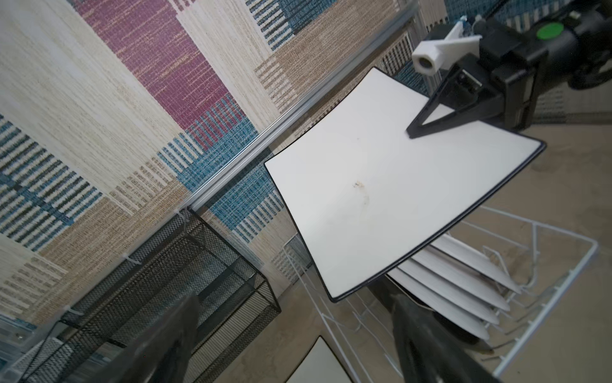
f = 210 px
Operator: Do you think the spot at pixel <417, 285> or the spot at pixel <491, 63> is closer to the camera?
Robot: spot at pixel <491, 63>
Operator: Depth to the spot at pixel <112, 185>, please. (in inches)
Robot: 17.7
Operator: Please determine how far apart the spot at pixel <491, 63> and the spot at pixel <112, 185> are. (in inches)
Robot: 24.7
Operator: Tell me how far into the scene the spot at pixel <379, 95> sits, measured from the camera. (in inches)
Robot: 11.5
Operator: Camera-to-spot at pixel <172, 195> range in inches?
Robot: 19.7
